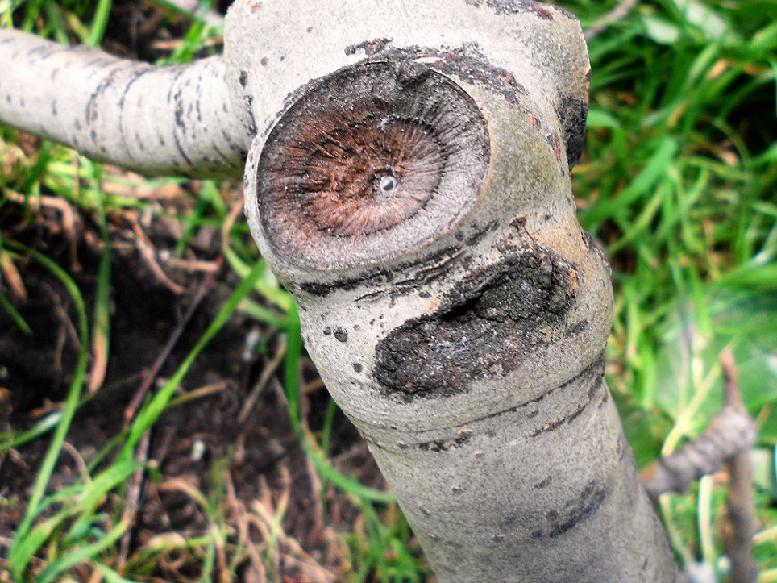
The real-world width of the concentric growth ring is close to 1.1 inches.
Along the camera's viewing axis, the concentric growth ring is 4.3 inches out.
